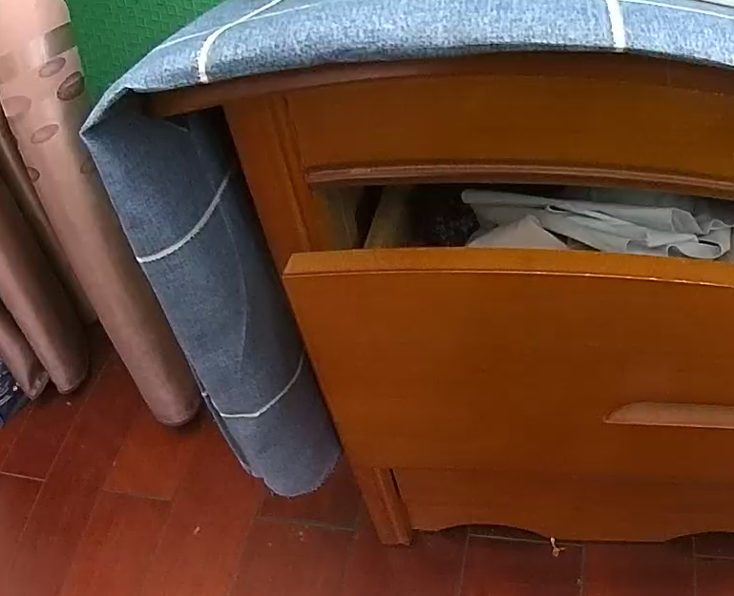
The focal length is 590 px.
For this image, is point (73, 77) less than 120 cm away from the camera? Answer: Yep.
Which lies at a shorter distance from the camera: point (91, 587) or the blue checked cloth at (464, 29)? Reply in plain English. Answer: That would be the blue checked cloth at (464, 29).
